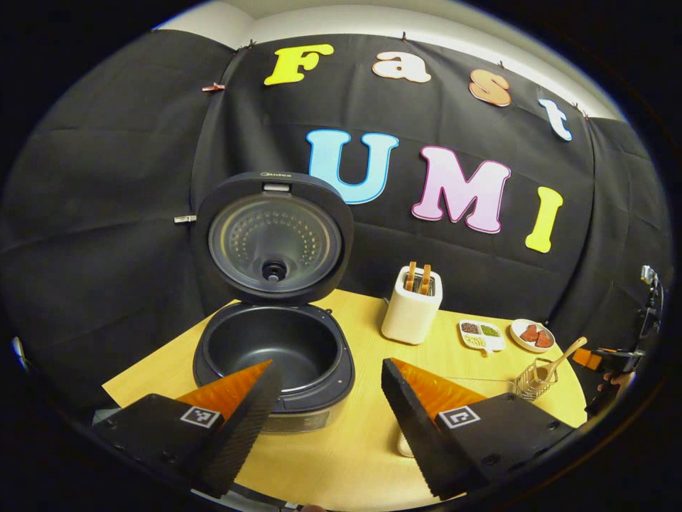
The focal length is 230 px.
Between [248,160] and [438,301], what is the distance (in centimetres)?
87.9

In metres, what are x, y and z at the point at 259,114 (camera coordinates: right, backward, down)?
(-0.338, -0.746, -0.687)

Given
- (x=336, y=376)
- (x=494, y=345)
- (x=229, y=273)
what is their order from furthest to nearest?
(x=494, y=345)
(x=229, y=273)
(x=336, y=376)

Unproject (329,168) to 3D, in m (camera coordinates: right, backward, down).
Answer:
(-0.038, -0.769, -0.359)

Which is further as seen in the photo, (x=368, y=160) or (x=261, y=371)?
(x=368, y=160)

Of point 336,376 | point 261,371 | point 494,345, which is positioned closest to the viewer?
point 261,371

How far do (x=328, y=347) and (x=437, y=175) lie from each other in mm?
698

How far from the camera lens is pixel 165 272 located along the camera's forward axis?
29.60 inches

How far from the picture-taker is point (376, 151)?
71.7 centimetres

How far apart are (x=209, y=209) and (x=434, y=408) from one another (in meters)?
0.327

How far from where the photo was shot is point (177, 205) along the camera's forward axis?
758 mm

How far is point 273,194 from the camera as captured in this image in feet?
0.884

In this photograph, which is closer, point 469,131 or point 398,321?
point 398,321

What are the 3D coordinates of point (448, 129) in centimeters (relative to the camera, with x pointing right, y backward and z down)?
(39.0, -63.0, -51.5)

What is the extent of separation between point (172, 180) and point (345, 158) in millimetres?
707

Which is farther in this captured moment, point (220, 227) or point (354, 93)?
point (354, 93)

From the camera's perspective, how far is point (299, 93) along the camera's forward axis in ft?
2.282

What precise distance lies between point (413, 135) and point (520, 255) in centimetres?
64.9

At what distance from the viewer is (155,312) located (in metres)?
0.704

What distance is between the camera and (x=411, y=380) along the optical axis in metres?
0.107

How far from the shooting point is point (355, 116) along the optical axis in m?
0.691

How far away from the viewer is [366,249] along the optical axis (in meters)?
0.821

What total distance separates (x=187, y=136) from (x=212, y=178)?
0.267 meters
